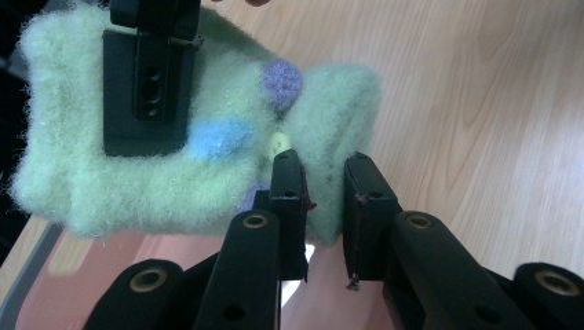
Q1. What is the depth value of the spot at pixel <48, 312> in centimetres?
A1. 23.7

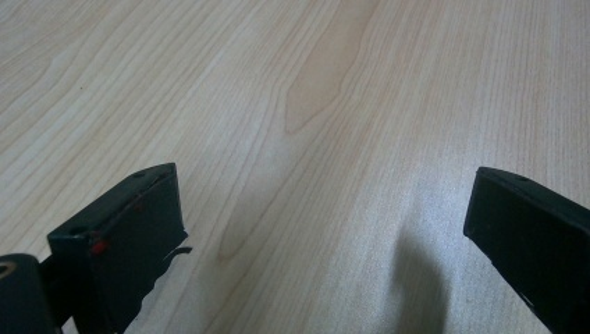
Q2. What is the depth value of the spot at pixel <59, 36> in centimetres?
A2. 16.4

